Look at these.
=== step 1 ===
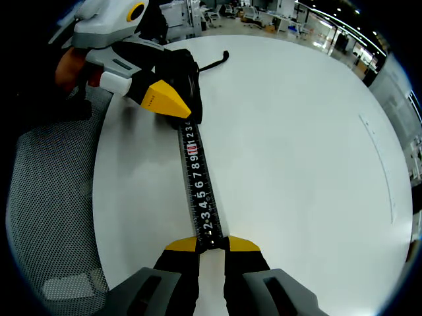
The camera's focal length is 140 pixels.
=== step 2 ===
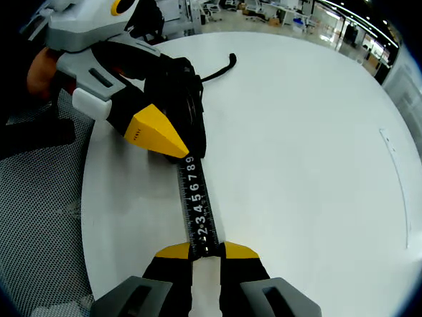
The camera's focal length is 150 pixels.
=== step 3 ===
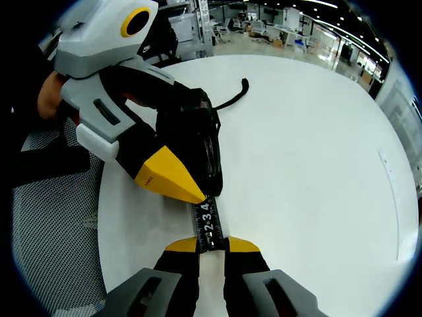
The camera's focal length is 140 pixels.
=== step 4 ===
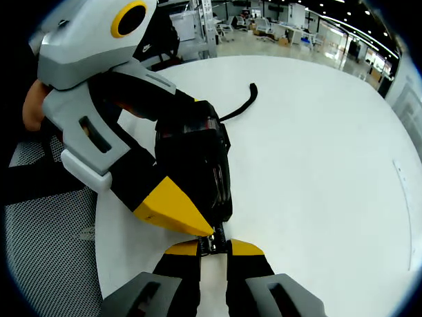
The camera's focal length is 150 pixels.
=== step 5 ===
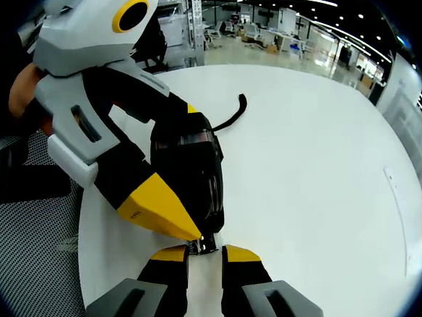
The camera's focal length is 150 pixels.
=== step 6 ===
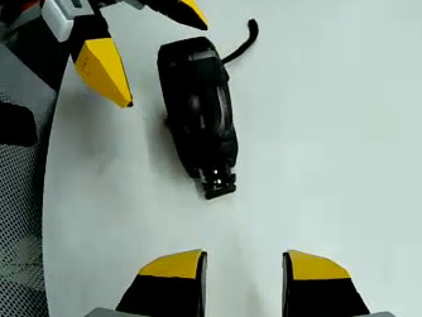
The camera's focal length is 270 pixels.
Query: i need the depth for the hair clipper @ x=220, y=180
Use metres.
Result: Seen from the camera, the hair clipper @ x=220, y=180 lies at a depth of 0.200 m.
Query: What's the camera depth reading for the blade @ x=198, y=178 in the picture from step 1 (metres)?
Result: The camera sees the blade @ x=198, y=178 in the picture from step 1 at a depth of 0.126 m.
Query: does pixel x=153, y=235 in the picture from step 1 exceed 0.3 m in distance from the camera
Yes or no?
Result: no
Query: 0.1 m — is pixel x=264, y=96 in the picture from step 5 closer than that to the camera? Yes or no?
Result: no
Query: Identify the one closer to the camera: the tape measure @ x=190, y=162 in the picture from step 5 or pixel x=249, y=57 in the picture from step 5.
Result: Of the tape measure @ x=190, y=162 in the picture from step 5 and pixel x=249, y=57 in the picture from step 5, nearest the camera position is the tape measure @ x=190, y=162 in the picture from step 5.
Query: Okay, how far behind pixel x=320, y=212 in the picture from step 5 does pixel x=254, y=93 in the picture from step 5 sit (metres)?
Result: Pixel x=254, y=93 in the picture from step 5 sits deeper in the scene than pixel x=320, y=212 in the picture from step 5, by 0.141 m.
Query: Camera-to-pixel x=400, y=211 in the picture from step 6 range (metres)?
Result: Looking through the camera, pixel x=400, y=211 in the picture from step 6 is about 0.176 m away.
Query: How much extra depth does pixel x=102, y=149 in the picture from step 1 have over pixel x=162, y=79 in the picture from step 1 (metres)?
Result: Along the optical axis, pixel x=102, y=149 in the picture from step 1 is offset behind pixel x=162, y=79 in the picture from step 1 by 0.053 m.
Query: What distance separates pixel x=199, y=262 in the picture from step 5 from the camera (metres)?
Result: The image puts pixel x=199, y=262 in the picture from step 5 at a depth of 0.120 m.
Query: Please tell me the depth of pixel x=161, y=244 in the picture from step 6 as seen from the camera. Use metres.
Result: The camera sees pixel x=161, y=244 in the picture from step 6 at a depth of 0.187 m.
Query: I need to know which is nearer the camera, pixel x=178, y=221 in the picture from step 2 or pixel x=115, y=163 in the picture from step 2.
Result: For pixel x=178, y=221 in the picture from step 2 versus pixel x=115, y=163 in the picture from step 2, closer to the camera is pixel x=178, y=221 in the picture from step 2.
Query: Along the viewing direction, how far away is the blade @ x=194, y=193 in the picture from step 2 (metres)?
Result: The blade @ x=194, y=193 in the picture from step 2 has a depth from the camera of 0.120 m.
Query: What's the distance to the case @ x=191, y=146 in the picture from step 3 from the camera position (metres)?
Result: The case @ x=191, y=146 in the picture from step 3 is at a depth of 0.104 m.
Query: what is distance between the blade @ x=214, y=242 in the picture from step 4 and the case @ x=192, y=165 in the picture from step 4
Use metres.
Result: The blade @ x=214, y=242 in the picture from step 4 and the case @ x=192, y=165 in the picture from step 4 sit about 0.064 m from each other.
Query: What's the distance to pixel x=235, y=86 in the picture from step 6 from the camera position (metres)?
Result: Pixel x=235, y=86 in the picture from step 6 appears at a camera distance of 0.268 m.
